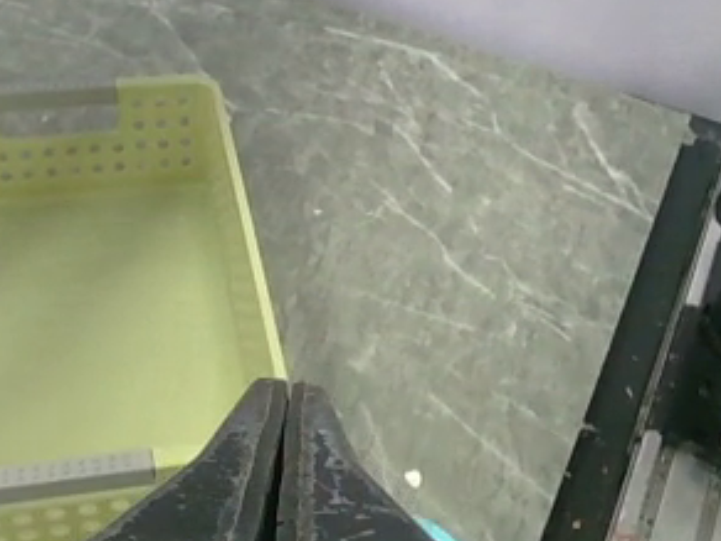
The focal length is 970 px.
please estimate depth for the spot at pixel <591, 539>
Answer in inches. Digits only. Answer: 20.4
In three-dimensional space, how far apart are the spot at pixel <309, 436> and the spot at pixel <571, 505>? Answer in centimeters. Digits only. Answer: 45.6
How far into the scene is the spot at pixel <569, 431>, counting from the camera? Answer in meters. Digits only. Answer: 0.550
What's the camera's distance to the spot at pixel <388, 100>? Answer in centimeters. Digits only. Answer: 76.7
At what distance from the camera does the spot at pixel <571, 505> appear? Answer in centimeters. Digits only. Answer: 53.7
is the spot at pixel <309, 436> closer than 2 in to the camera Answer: No.
